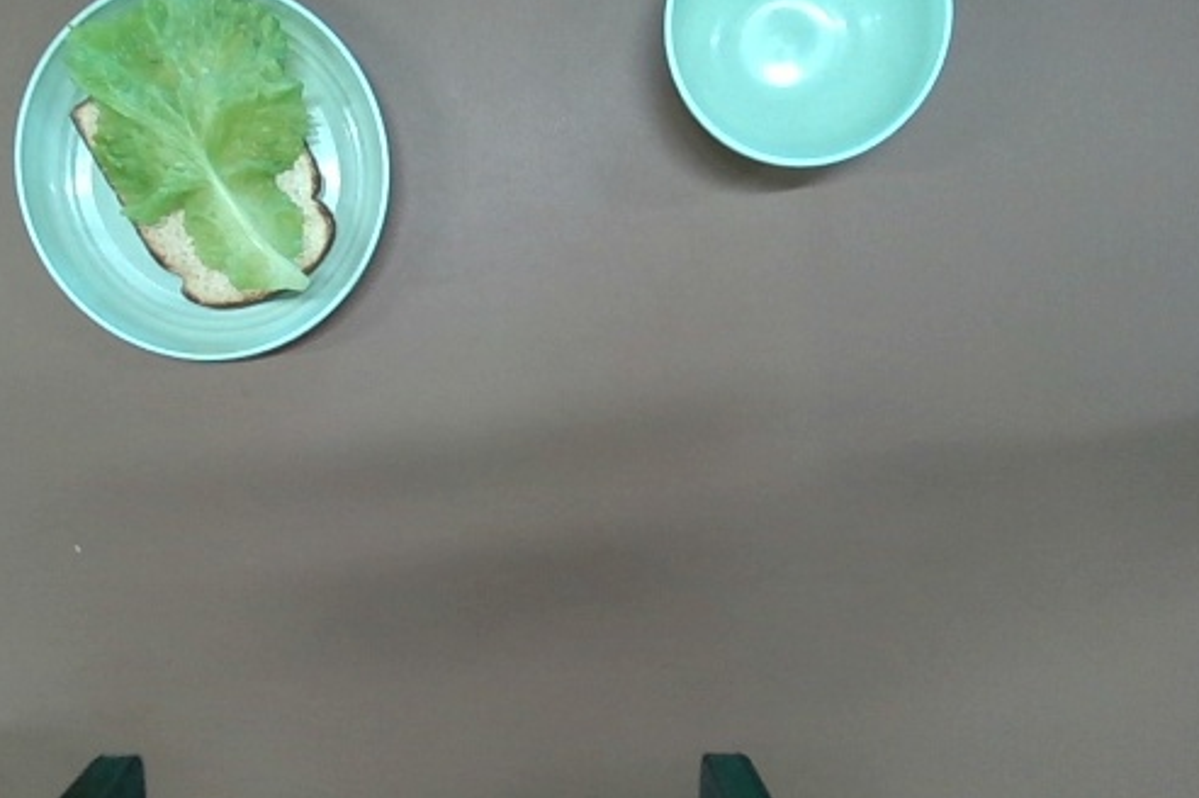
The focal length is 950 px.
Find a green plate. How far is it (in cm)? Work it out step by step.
Pixel: (91, 249)
Edge pixels: (15, 165), (387, 165)
Span in the image = 387 - 15 = 372 px
Actual span: about 19.9 cm
Depth = focal length * actual span / span in the image = 950 * 19.9 / 372 = 50.8 cm
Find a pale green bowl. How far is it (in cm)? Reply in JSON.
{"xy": [808, 1], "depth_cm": 48.1}
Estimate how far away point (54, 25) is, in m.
0.51
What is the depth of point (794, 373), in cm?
52.4
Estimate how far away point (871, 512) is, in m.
0.53
